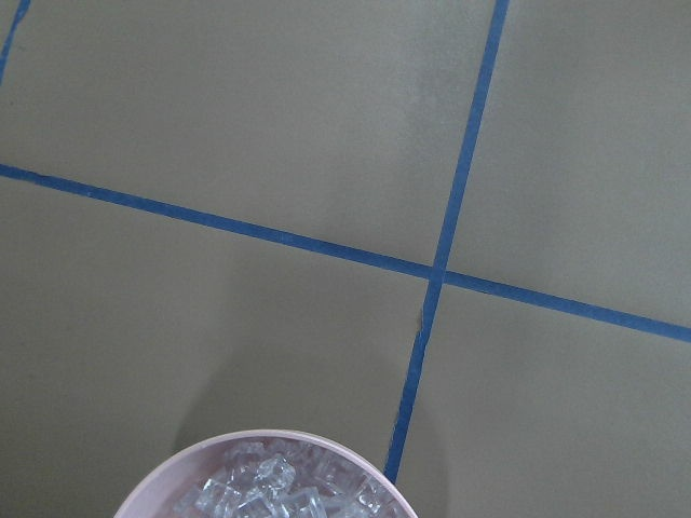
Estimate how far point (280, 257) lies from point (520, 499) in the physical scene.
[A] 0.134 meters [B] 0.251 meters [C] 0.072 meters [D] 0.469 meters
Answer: B
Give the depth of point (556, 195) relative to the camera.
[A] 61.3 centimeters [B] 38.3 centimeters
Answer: B
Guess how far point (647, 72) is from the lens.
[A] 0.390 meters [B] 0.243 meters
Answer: A
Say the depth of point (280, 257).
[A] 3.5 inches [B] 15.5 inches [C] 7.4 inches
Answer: B
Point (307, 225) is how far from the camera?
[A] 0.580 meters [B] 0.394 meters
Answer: B
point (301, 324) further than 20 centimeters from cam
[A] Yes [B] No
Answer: A
